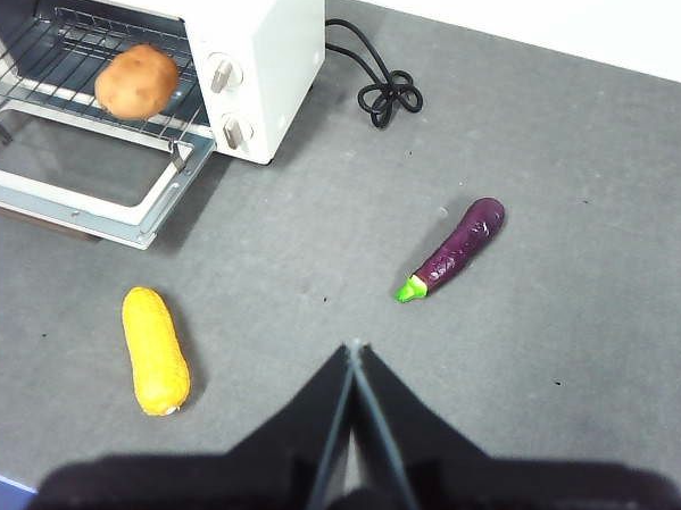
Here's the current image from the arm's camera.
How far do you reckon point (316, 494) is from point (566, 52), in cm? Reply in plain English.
A straight line from point (316, 494) to point (566, 52) would be 85.8 cm long.
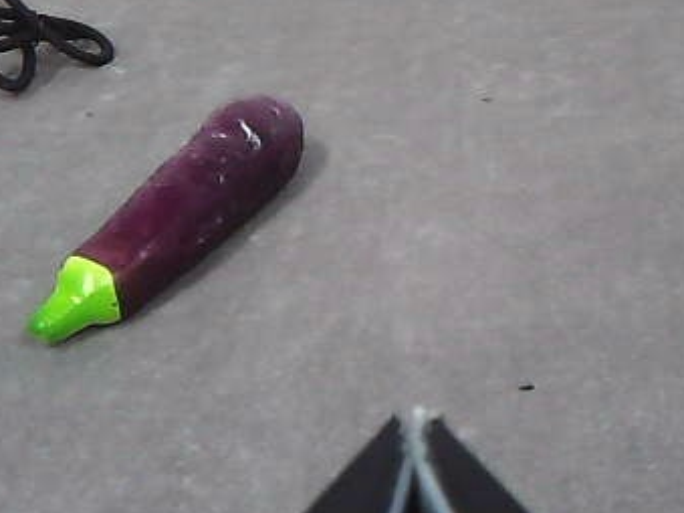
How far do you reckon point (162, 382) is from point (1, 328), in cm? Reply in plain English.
A straight line from point (162, 382) to point (1, 328) would be 7.7 cm long.
